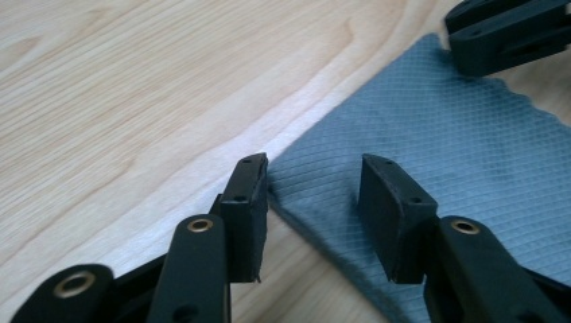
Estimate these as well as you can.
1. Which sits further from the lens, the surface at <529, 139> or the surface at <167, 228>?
surface at <529, 139>
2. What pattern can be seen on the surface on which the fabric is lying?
The surface displays a pale wood-grain pattern.
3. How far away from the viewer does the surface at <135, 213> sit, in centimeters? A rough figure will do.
11
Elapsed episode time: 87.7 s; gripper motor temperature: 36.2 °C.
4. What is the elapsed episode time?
The elapsed episode time is 87.7 s.
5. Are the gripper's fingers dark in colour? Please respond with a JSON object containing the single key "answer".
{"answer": "yes"}
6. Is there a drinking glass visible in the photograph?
No, there is no drinking glass visible in the photograph.
